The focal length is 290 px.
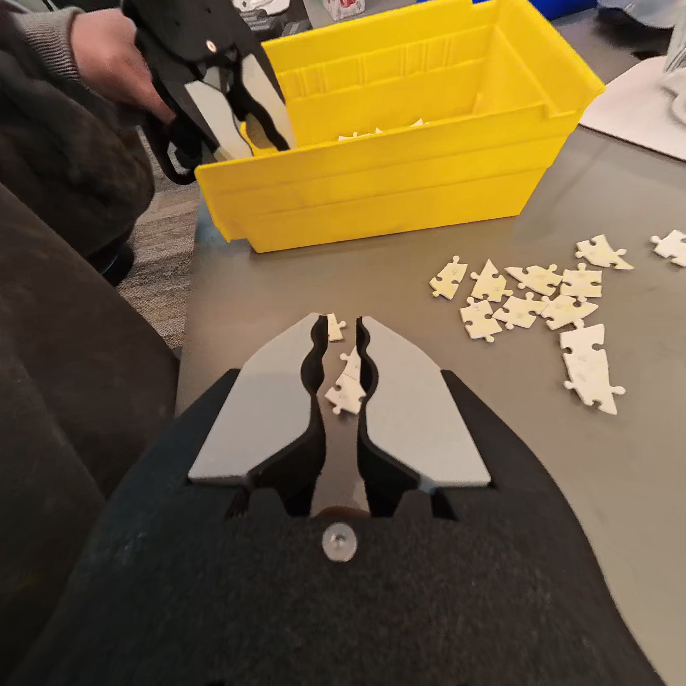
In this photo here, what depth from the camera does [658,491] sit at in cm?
16.6

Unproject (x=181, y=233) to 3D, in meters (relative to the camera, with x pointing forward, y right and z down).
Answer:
(1.434, -0.805, -0.543)

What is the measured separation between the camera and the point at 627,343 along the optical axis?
20.7 centimetres

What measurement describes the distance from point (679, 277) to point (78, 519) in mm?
432

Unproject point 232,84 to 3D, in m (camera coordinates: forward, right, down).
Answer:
(0.246, -0.095, -0.221)

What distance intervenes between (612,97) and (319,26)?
1.995ft

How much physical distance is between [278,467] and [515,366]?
8.04 inches

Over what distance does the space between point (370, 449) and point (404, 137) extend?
0.215 metres

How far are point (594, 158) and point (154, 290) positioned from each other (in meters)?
1.476

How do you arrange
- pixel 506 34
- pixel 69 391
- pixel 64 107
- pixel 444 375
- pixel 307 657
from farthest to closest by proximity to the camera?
pixel 506 34 > pixel 64 107 > pixel 69 391 > pixel 444 375 > pixel 307 657

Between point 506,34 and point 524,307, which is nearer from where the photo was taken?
point 524,307

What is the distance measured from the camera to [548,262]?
0.814ft

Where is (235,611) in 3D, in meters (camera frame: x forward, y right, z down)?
(0.042, -0.015, 0.039)

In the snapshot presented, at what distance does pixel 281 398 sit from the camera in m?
0.082

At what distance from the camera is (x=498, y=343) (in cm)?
22.2

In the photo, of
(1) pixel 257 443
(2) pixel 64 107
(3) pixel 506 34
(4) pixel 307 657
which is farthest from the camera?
(3) pixel 506 34

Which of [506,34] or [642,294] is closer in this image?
[642,294]

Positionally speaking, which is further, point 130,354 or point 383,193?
point 383,193

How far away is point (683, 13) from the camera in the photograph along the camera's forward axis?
0.816 feet

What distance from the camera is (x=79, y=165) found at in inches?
9.07

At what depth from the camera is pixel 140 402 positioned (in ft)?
0.706

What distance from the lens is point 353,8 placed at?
610mm

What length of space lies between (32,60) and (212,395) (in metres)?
0.316
